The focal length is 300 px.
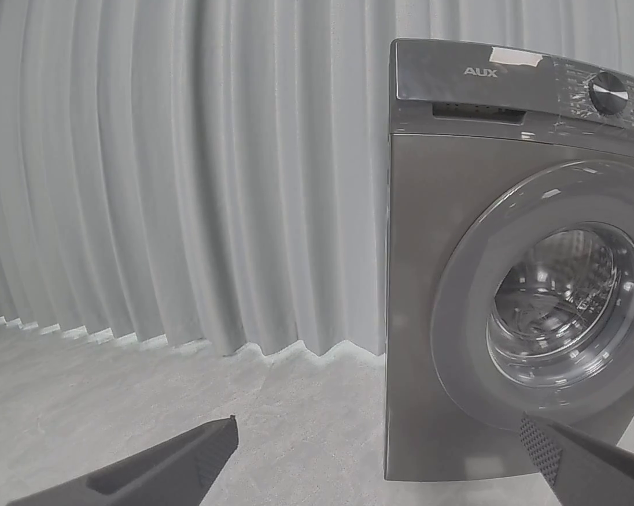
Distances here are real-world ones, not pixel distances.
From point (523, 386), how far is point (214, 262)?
96.4cm

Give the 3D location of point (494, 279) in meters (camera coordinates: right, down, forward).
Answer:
(0.243, 0.036, 0.367)

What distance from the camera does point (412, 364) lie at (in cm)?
44.6

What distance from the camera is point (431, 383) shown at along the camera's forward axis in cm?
44.9

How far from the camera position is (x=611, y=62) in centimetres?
57.7

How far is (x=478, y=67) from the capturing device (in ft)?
0.981

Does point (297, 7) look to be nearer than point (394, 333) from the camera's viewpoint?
No

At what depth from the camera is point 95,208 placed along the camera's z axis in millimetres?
1057

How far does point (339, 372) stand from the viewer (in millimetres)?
986

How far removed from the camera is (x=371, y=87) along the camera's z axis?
0.770 metres

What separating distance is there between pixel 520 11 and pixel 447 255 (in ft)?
2.846

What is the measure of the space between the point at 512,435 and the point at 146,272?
1.293 metres

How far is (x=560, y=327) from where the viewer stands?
476 mm

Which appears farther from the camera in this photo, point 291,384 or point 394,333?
point 291,384

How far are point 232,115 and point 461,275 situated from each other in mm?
801

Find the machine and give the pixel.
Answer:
(541, 265)

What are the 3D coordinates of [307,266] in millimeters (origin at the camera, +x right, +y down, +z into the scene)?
(-32, 44, 982)

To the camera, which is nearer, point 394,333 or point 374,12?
point 394,333
